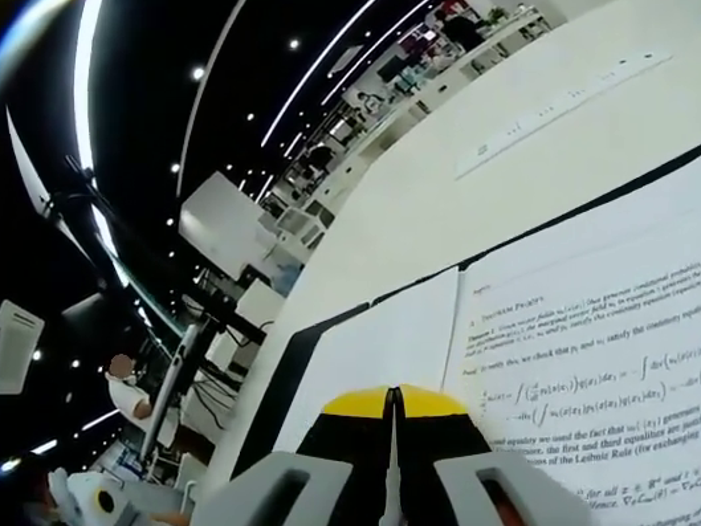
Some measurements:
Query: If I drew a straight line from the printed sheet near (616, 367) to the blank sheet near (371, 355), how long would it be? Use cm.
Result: 17.7
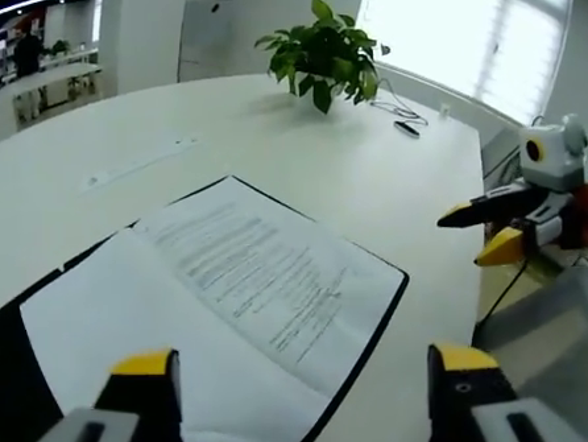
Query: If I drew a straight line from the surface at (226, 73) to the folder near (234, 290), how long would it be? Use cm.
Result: 322.0
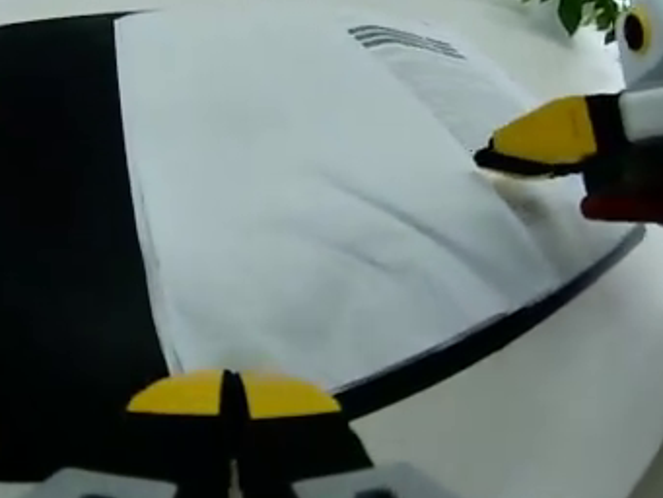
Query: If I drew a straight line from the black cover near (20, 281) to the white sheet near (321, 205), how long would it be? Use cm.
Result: 12.9
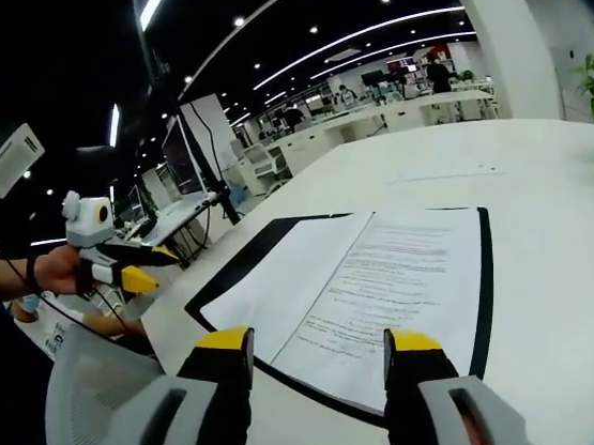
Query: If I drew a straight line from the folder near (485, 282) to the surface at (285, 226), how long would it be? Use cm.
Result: 42.9
